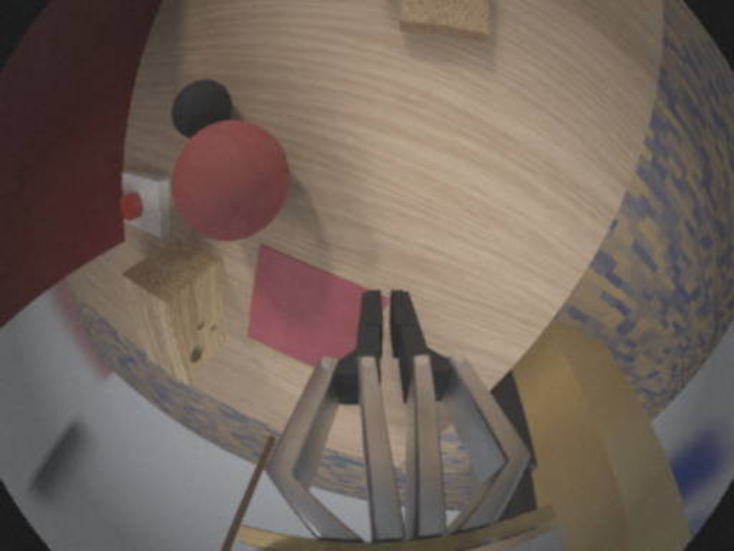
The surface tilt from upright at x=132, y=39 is 0°.
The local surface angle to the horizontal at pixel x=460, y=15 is 0°.
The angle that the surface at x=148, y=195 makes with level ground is 2°.
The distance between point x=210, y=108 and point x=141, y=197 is 4.9 in.
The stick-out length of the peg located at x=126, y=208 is 0.5 in.
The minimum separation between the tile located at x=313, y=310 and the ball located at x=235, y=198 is 1.0 in.
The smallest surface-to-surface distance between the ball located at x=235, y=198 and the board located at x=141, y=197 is 2.6 in.
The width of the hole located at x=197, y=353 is 0.8 in.
